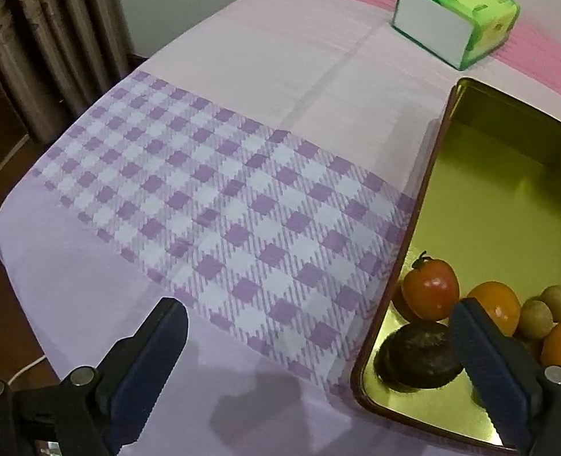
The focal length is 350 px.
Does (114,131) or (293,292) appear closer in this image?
(293,292)

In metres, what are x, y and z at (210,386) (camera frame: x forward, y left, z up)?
(0.175, 0.039, -0.085)

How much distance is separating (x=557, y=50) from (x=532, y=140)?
0.284 meters

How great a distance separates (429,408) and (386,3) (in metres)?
0.431

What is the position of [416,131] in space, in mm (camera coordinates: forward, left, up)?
(255, -106, 75)

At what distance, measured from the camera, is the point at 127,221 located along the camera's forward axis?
0.222 metres

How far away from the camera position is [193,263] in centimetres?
20.8

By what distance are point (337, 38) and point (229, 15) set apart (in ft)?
0.415

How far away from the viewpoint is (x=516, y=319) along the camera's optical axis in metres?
0.160

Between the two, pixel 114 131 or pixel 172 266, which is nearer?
pixel 172 266

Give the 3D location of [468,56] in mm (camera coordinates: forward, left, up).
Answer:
(284, -184, 170)

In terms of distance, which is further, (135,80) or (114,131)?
(135,80)

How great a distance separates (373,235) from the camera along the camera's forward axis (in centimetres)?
21.4

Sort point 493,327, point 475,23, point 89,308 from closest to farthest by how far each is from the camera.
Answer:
point 493,327 < point 89,308 < point 475,23

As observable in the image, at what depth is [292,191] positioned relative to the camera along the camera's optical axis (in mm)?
229

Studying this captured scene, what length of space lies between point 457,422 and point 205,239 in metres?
0.184

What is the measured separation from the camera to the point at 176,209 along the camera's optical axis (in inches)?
8.89

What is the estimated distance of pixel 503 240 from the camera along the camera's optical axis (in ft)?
0.684

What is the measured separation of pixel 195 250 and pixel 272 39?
226mm

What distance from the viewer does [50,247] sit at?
214mm

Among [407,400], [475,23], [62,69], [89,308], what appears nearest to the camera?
[407,400]

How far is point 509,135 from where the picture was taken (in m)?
0.238

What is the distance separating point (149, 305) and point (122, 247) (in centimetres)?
4.4
